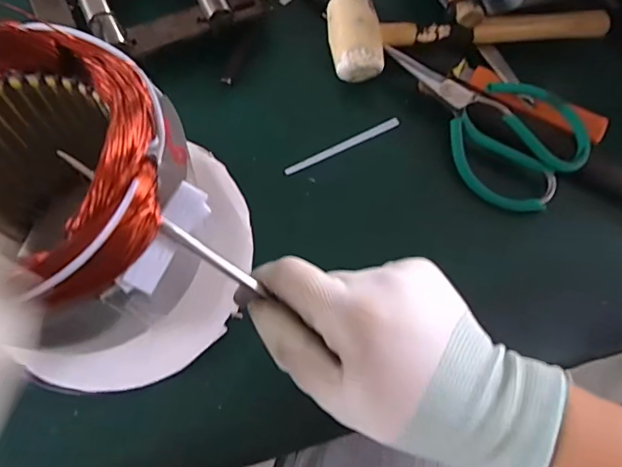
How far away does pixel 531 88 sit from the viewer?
40.6 centimetres

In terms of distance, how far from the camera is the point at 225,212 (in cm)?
35.4

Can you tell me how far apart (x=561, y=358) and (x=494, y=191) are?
0.133 metres

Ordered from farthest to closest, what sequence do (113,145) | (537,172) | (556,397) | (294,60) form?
(294,60) → (537,172) → (556,397) → (113,145)

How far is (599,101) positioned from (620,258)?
8.19 inches

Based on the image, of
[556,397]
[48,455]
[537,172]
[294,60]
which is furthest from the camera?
[294,60]

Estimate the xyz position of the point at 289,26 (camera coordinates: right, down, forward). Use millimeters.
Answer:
(-22, -207, 452)

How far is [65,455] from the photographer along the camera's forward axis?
0.321 m

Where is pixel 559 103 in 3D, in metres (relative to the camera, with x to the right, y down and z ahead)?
(0.209, -0.111, 0.402)

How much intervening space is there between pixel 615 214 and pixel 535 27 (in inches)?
7.01

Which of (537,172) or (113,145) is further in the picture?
(537,172)

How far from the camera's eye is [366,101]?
42.5 centimetres

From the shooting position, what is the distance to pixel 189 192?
226mm

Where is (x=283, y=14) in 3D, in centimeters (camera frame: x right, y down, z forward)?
(-2.8, -21.9, 45.3)

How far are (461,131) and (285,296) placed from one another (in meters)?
0.250

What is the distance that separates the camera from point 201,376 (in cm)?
33.6

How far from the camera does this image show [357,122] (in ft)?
1.368

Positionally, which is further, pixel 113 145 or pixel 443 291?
pixel 443 291

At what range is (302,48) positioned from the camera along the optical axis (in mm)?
448

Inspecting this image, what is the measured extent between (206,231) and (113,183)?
0.496 ft

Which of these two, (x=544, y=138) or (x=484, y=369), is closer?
(x=484, y=369)

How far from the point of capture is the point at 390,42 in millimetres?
411

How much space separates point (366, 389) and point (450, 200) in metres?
0.223
